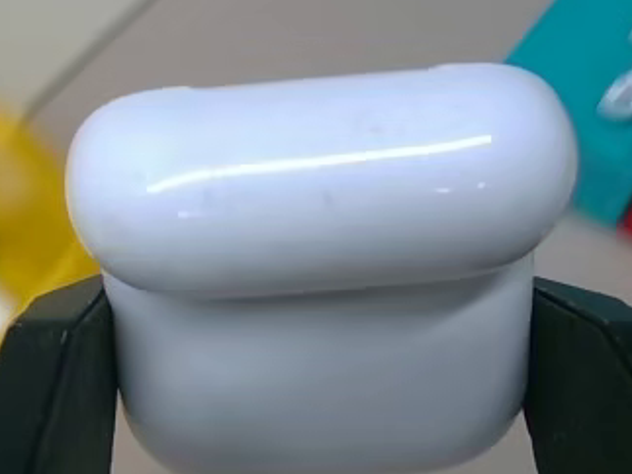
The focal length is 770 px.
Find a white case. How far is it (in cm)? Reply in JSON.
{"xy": [323, 277], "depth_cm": 7.7}
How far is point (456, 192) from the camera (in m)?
0.072
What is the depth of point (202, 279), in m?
0.076
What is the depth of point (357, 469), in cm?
9.2
